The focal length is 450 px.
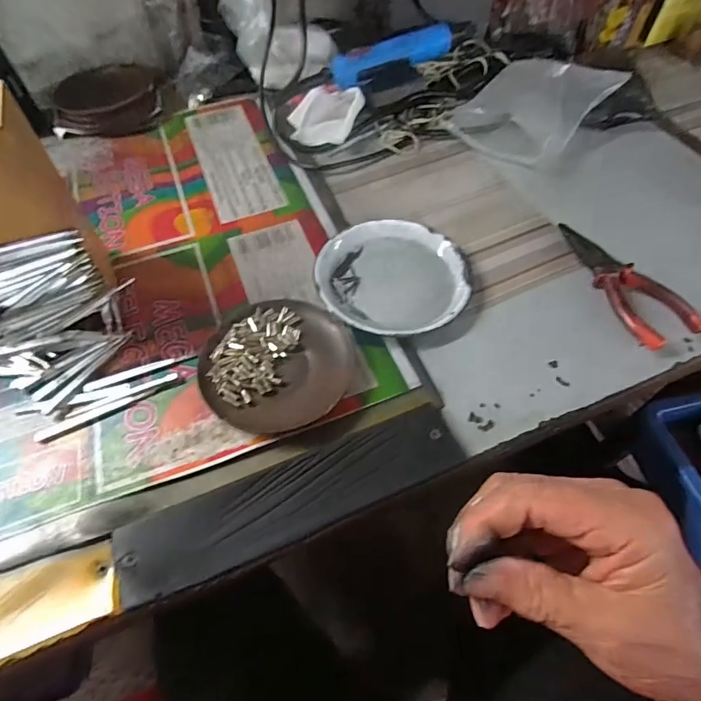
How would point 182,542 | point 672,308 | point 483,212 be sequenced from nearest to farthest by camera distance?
point 182,542
point 672,308
point 483,212

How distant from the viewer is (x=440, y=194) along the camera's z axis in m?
0.47

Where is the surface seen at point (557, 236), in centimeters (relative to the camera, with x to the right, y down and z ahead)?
(19.8, -10.9, 43.0)

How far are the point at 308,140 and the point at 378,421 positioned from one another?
1.189ft

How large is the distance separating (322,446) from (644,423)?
0.33m

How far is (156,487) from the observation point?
303 millimetres

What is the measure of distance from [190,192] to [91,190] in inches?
4.21

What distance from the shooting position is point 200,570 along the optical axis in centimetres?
27.1

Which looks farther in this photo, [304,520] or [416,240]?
[416,240]

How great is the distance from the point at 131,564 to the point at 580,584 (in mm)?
245

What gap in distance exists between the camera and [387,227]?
42.9 centimetres

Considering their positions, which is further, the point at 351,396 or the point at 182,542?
the point at 351,396

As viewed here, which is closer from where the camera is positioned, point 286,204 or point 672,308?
point 672,308

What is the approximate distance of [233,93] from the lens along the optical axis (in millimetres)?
572

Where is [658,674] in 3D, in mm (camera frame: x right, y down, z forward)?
(111, 117, 162)

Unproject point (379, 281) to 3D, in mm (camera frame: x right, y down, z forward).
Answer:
(26, -62, 403)

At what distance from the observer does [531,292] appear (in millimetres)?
401

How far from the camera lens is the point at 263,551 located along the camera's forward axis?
283mm

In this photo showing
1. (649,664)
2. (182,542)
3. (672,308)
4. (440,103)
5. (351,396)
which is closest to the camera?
(649,664)

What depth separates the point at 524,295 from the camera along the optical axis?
40.0cm

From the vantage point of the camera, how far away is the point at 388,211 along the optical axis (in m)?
0.46

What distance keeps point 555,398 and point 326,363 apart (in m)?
0.18

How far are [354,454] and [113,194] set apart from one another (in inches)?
15.30
